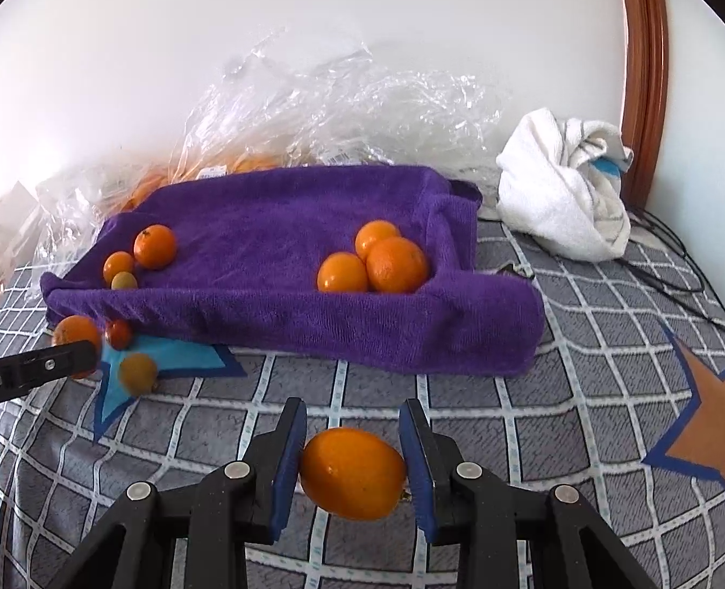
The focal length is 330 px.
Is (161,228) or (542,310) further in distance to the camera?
(161,228)

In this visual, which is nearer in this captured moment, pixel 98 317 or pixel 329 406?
pixel 329 406

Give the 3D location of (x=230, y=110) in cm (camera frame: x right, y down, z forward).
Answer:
(-17.9, -26.1, 38.5)

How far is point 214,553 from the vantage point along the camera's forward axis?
0.144 feet

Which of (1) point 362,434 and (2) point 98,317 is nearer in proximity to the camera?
(1) point 362,434

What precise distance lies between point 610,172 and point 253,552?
1.483 feet

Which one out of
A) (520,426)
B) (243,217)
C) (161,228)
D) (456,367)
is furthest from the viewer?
(243,217)

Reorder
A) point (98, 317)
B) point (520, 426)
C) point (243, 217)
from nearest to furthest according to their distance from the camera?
point (520, 426) < point (98, 317) < point (243, 217)

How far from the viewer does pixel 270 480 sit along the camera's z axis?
71 millimetres

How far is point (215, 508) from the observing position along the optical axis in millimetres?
57

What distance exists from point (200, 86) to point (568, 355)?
0.562 meters

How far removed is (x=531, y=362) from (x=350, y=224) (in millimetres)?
192

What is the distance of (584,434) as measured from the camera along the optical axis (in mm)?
124

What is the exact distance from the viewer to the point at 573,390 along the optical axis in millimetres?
142

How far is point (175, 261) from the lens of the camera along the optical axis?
0.890 ft

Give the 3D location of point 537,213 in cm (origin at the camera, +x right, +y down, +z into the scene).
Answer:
(14.2, -6.9, 24.0)

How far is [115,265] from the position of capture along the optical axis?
23.8 cm

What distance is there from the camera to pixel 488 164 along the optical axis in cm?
37.3

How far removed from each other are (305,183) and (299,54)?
22.7cm

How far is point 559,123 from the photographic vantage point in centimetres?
26.1

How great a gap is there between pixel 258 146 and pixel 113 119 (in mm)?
328

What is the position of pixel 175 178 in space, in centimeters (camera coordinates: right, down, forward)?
(-26.7, -17.4, 40.4)

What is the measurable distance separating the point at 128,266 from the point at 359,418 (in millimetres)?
247
